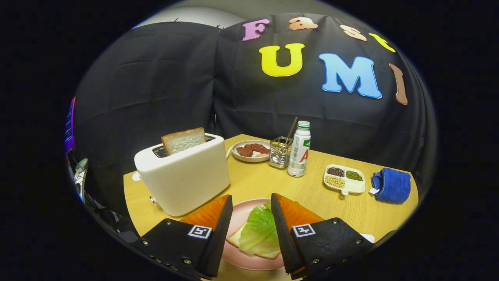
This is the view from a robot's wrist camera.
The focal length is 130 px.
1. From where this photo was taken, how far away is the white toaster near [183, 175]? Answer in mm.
220 millimetres
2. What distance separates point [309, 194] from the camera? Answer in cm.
32 centimetres
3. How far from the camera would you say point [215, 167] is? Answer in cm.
29 centimetres
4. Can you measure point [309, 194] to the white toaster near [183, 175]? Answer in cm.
33 centimetres
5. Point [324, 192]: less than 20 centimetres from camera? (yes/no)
no
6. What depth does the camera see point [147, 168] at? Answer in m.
0.16 metres
